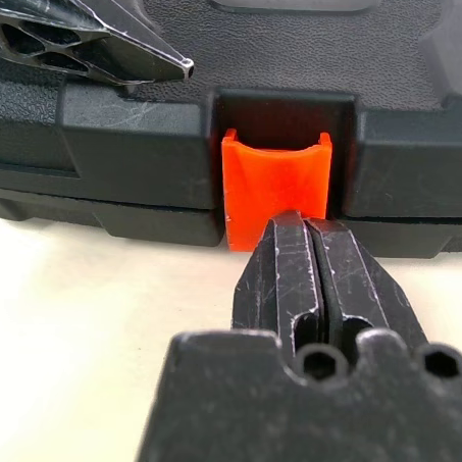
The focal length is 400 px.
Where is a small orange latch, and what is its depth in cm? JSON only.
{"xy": [274, 186], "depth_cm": 9.7}
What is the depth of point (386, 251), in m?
0.133
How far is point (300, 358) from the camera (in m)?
0.056
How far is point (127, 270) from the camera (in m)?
0.137
